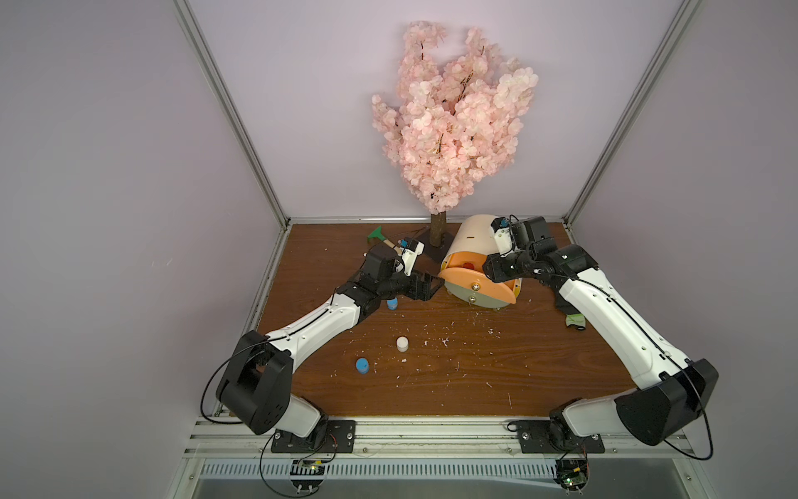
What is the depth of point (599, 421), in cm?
55.0
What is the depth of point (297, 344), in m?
0.472
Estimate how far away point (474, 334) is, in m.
0.926
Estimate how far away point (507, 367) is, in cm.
85.8
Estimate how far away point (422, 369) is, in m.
0.855
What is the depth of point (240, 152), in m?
0.986
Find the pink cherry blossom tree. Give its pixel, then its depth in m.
(451, 126), 0.641 m
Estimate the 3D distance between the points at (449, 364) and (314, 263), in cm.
59.2
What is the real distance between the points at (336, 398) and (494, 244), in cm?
59.2
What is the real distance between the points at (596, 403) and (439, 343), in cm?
42.7
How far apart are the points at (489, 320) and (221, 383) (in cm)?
73.3
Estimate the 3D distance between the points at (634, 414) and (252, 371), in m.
0.581
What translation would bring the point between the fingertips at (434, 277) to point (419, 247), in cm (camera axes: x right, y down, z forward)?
-4.3, -8.2, -6.6
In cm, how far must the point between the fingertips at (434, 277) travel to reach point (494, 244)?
19.1
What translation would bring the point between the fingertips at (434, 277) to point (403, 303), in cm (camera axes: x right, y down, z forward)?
-8.6, 10.1, 16.5
